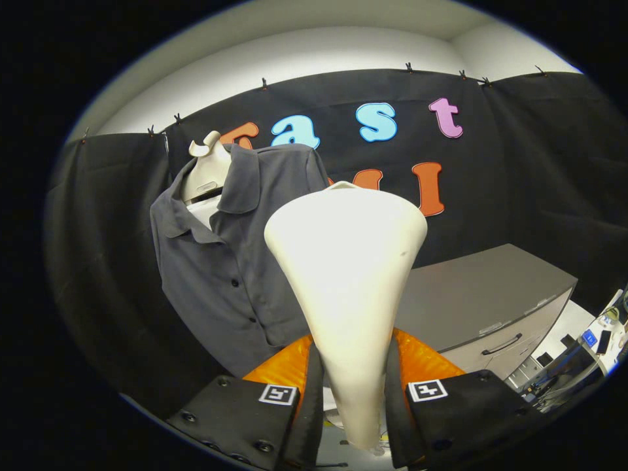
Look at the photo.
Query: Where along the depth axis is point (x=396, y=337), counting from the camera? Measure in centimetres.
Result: ~11.1 cm
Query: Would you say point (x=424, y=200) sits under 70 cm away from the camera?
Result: no
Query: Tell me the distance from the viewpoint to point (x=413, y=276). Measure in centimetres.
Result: ~54.8 cm
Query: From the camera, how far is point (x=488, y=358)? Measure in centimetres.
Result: ~28.2 cm
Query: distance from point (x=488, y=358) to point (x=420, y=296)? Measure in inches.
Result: ~10.4 in
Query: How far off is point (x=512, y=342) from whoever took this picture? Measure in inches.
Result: ~10.2 in
